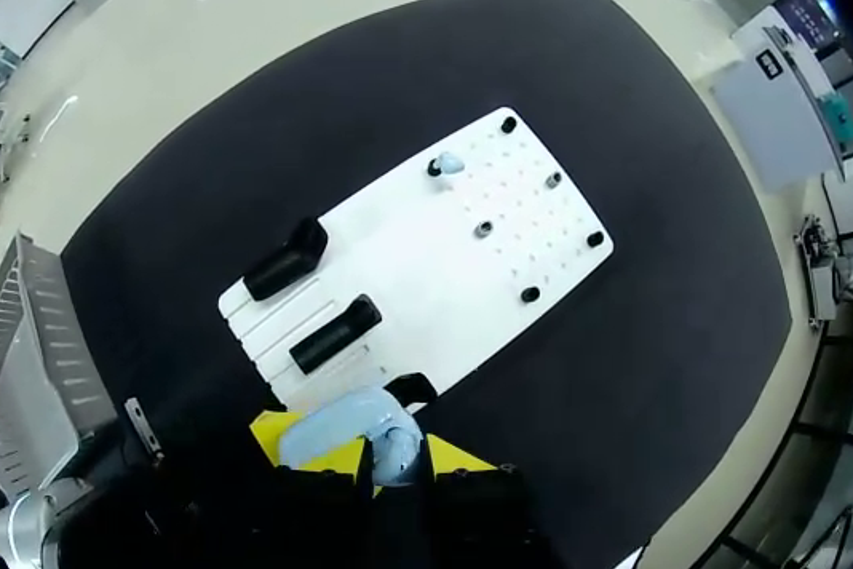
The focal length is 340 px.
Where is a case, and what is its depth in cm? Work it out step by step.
Pixel: (334, 421)
Edges: (297, 420), (420, 443)
Size in the image = √((420 - 297)² + (443 - 420)²) = 125 px
Actual size ≈ 4.2 cm
Depth = focal length · actual size / size in the image = 340 · 4.2 / 125 = 11.4 cm
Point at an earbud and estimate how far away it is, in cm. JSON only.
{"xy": [395, 456], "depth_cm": 10.7}
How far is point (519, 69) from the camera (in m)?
0.258
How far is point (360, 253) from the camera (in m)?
0.240
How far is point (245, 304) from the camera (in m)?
0.234
